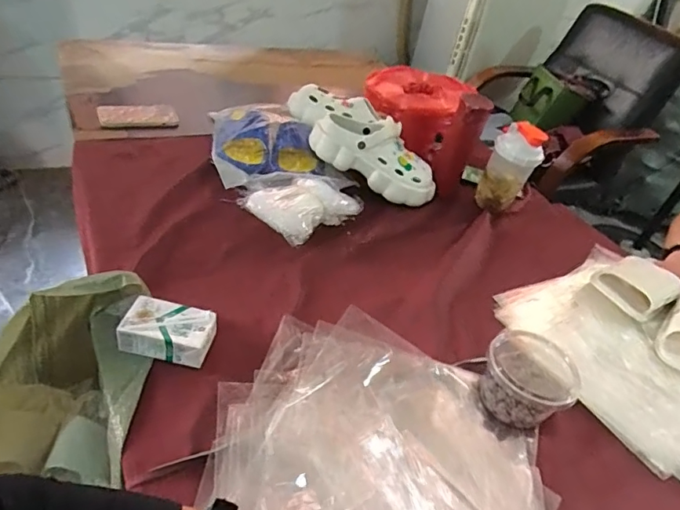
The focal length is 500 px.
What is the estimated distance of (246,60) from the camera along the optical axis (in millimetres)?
1371

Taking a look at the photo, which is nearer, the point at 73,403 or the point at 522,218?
the point at 73,403

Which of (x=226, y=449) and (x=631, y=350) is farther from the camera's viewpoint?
(x=631, y=350)

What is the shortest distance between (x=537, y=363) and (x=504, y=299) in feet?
0.639

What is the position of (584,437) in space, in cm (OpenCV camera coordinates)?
(31.8, 23.7, 65.8)

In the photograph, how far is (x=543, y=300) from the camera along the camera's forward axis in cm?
81.7

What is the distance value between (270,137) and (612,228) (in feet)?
5.923

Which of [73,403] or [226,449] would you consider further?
[73,403]

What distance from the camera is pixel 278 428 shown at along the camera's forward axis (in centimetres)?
57.3

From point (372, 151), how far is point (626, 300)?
19.83 inches

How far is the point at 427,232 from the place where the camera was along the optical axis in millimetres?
943

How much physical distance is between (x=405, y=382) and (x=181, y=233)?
1.392 feet

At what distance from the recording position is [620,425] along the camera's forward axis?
661 mm

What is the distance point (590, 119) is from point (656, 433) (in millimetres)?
1297

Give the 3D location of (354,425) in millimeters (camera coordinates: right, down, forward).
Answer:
(16, 203, 594)

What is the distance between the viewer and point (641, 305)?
2.711 ft

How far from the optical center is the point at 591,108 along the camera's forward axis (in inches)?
65.45

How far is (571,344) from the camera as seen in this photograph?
74.5cm

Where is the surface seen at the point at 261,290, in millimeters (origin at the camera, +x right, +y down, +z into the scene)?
(-118, 53, 748)

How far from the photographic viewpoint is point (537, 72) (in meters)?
1.738

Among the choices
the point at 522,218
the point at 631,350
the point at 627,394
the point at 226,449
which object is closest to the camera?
the point at 226,449

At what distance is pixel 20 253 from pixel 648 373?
1557 mm

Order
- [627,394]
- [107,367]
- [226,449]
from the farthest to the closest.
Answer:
[627,394], [107,367], [226,449]
